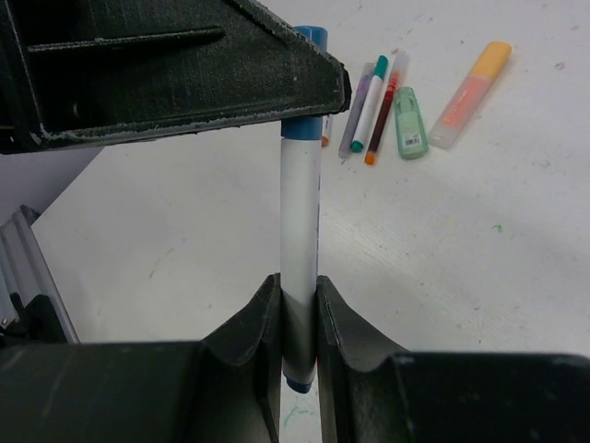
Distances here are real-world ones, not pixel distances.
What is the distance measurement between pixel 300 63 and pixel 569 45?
36.6 centimetres

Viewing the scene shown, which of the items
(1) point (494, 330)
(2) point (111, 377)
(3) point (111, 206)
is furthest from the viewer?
(3) point (111, 206)

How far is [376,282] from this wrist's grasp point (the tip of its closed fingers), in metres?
0.180

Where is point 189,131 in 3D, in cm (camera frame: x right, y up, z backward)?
(-3.1, 2.7, -10.0)

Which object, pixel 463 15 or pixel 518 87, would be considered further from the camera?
pixel 463 15

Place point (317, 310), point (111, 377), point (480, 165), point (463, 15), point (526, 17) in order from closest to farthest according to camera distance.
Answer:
point (111, 377) → point (317, 310) → point (480, 165) → point (526, 17) → point (463, 15)

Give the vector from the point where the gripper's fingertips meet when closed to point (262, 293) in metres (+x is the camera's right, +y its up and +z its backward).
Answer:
(-0.012, -0.005, 0.026)

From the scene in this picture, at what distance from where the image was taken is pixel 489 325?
268 mm

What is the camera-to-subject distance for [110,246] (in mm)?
465

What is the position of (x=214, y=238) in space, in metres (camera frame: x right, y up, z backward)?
(-0.098, -0.012, -0.403)

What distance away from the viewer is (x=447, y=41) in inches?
15.29

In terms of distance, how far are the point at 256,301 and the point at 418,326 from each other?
0.209 m

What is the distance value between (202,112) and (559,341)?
0.909 ft

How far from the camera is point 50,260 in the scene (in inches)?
19.77

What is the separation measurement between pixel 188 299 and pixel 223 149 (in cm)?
18.8

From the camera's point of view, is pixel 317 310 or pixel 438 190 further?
pixel 438 190

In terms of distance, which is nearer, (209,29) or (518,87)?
(209,29)

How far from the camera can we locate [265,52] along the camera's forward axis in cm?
9.5

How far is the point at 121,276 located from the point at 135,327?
2.84 inches

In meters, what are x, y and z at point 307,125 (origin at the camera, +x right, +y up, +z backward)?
(0.001, 0.029, -0.103)

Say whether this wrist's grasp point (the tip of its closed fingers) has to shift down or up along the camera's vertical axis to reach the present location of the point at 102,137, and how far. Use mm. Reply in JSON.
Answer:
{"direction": "up", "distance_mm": 42}

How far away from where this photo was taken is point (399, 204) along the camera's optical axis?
0.334 m

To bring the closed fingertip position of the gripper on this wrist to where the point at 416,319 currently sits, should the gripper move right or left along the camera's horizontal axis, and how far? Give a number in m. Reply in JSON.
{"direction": "right", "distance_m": 0.093}

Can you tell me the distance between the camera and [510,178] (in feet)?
1.002

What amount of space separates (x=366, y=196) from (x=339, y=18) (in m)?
0.270

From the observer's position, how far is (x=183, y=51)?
3.75 inches

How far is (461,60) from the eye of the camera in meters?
0.372
